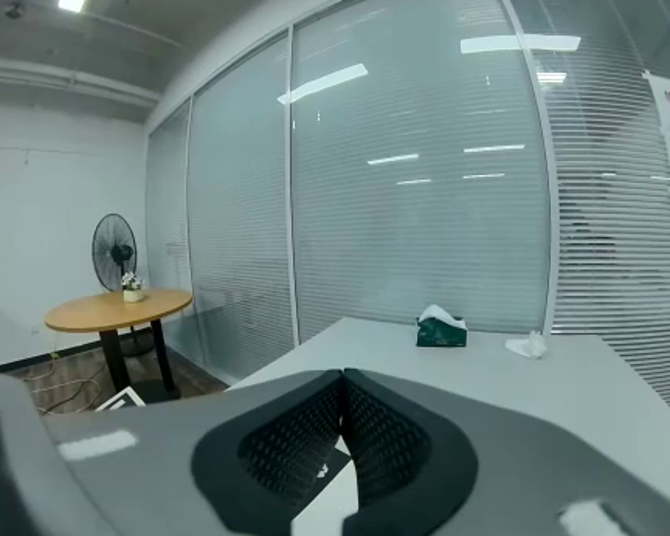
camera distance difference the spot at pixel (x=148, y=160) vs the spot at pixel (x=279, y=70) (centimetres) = 99.2
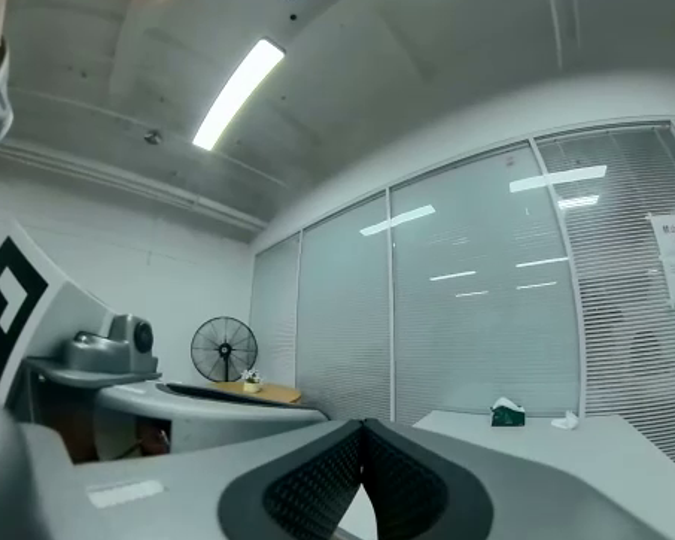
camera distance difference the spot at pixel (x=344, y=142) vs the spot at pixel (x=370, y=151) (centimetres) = 30.8
